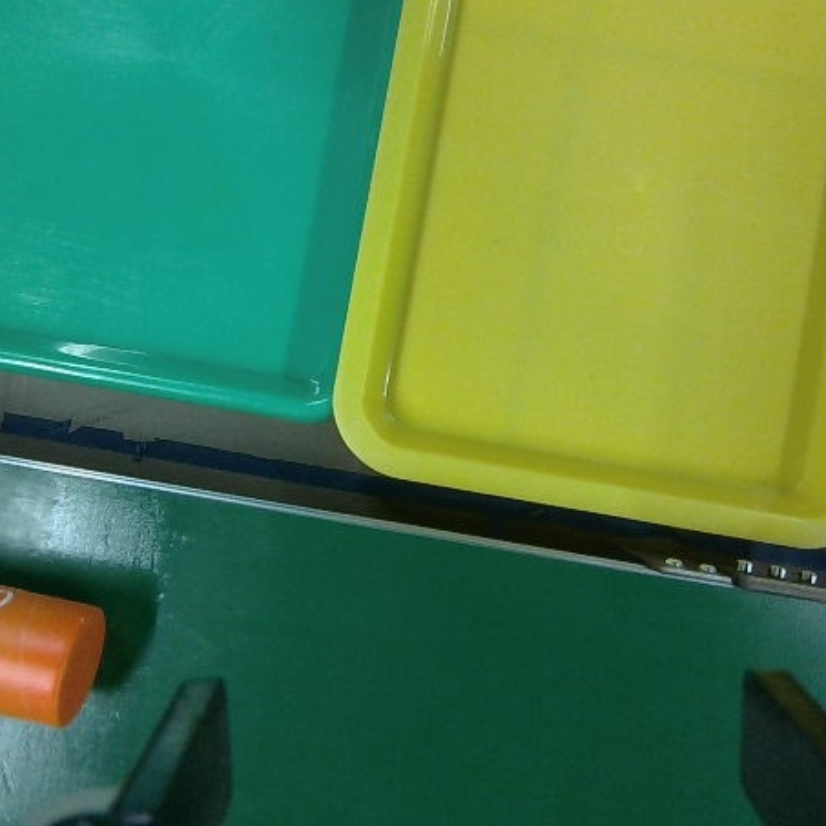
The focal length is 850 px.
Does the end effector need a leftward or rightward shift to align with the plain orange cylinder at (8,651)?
Left.

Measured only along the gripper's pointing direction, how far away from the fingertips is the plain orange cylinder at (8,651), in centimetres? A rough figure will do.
15 cm.

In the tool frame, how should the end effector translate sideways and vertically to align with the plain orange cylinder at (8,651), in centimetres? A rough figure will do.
Left: 17 cm, down: 6 cm.

